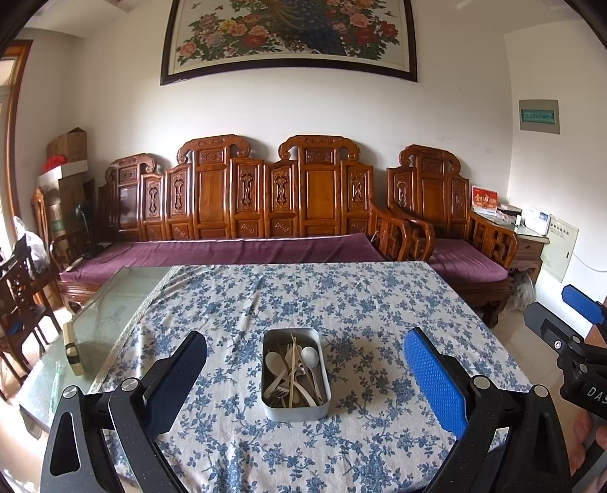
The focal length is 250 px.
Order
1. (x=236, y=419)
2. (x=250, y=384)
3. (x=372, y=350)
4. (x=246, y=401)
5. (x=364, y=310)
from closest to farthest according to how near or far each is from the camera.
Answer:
(x=236, y=419) → (x=246, y=401) → (x=250, y=384) → (x=372, y=350) → (x=364, y=310)

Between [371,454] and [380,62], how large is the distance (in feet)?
6.288

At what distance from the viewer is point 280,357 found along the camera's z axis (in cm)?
47.9

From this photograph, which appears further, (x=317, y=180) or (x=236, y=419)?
(x=317, y=180)

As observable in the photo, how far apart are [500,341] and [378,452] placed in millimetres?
1433

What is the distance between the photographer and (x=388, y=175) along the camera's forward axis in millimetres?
1522

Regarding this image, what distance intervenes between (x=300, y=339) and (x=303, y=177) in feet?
3.819

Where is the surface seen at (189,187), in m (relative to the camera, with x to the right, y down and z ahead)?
(-0.755, -0.402, 1.485)

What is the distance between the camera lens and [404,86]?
1.345 metres

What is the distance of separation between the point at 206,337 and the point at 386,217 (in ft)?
3.338

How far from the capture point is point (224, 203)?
4.952ft

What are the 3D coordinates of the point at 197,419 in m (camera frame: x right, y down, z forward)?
(-0.198, 0.314, 0.339)

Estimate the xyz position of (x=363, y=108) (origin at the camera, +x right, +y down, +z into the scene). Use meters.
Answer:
(0.393, -0.923, 1.416)

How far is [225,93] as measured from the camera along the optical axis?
1348 mm

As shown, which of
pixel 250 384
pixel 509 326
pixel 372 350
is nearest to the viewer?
pixel 250 384

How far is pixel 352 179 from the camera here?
4.964 ft

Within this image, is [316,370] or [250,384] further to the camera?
[316,370]

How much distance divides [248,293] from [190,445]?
50.4 cm

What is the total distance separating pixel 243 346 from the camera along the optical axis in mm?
537

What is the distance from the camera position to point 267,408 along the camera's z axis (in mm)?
338

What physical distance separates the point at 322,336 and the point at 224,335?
0.804 ft

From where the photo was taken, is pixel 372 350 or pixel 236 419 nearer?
pixel 236 419

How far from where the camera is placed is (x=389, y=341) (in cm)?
54.8
